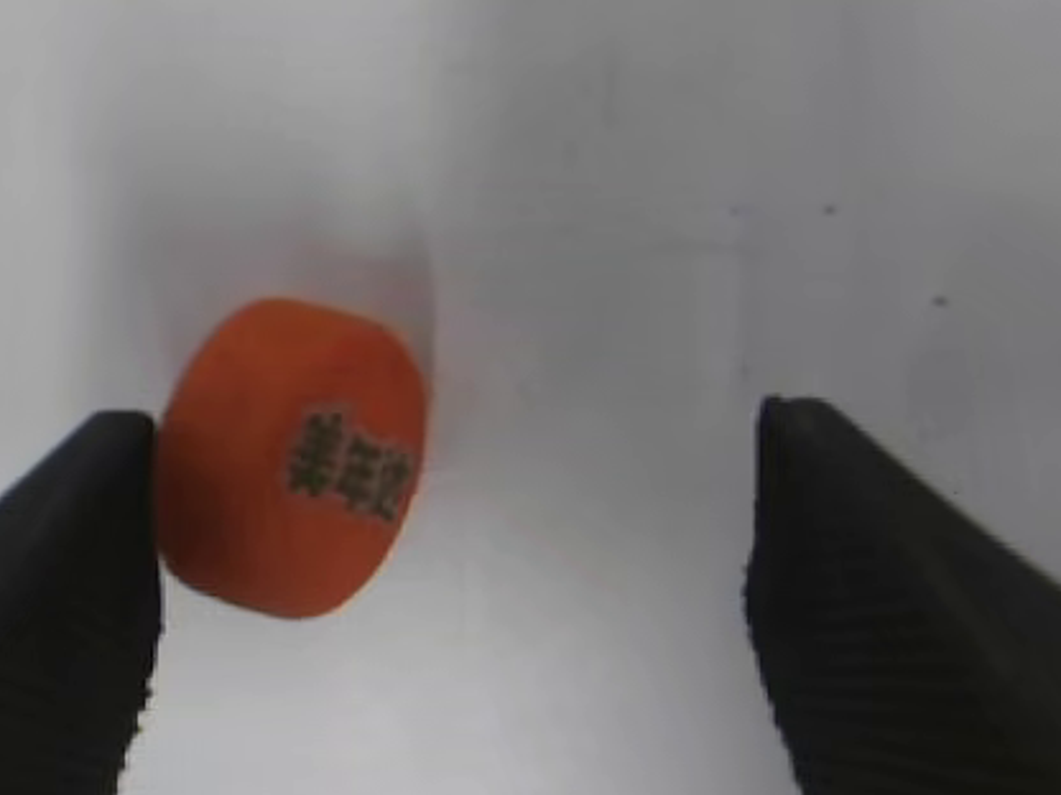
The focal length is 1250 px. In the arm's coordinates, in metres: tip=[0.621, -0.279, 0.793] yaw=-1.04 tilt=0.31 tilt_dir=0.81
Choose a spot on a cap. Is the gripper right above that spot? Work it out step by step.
Cap: pixel (292, 457)
Spot straight below the gripper: (467, 462)
Offset right in the image ≈ -0.014 m
Offset up in the image ≈ 0.008 m
Image right, in the arm's axes = (cos(yaw), sin(yaw)) = (cos(-1.04), sin(-1.04)) = (0.506, -0.862)
Image up, in the arm's axes = (-sin(yaw), cos(yaw)) = (0.862, 0.506)
Move = offset right × image right + offset up × image up = -0.014 × (0.506, -0.862) + 0.008 × (0.862, 0.506) = (0.000, 0.016) m
Target = tip + move = (0.621, -0.279) + (0.000, 0.016) = (0.621, -0.263) m
Length of the move = √(0.000² + 0.016²) = 0.016 m
Lined up (within 0.02 m)? 0.016 < 0.02, so yes
